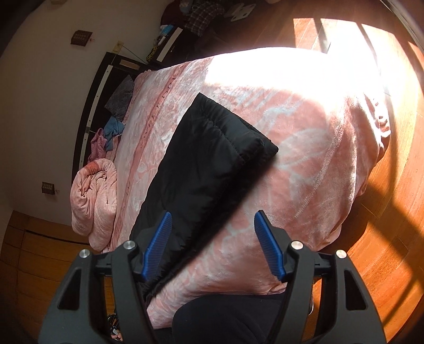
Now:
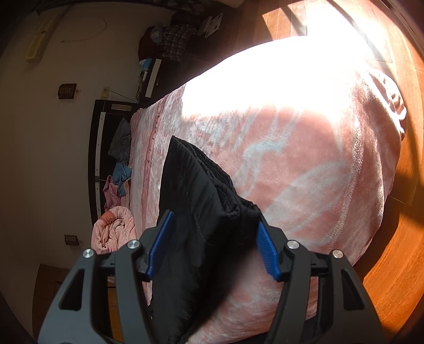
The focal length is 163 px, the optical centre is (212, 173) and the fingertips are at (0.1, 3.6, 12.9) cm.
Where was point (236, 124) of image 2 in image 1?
[261, 94]
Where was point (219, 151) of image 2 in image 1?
[242, 109]
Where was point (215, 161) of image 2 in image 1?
[238, 115]
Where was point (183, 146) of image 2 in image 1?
[212, 100]
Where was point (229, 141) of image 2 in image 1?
[253, 104]
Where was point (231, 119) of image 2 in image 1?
[257, 90]
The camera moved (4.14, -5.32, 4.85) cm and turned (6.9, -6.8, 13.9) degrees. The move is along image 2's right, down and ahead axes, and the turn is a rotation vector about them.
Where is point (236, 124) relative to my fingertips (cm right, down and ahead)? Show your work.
Match in image 1: (261, 94)
Lens distortion: too large to triangulate
Depth by eye: about 15.6 cm
Right of the camera: about 2.4 cm
Down from the camera: about -5.0 cm
From the fingertips = (right, down, depth) - fingertips = (2.4, -5.0, 15.6) - (0.1, 3.6, 12.9) = (2.3, -8.6, 2.7) cm
Is that point where the fingertips would close? no
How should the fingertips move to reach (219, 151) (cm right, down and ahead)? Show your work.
Match in image 1: (242, 109)
Lens distortion: too large to triangulate
Depth by eye: about 17.5 cm
Right of the camera = (x - centre x) * depth / focal length = (219 - 212) * 17.5 / 163 = 0.8 cm
Down from the camera = (y - centre y) * depth / focal length = (151 - 173) * 17.5 / 163 = -2.4 cm
From the fingertips = (right, down, depth) - fingertips = (0.8, -2.4, 17.5) - (0.1, 3.6, 12.9) = (0.7, -6.0, 4.6) cm
Is that point where the fingertips would close? no
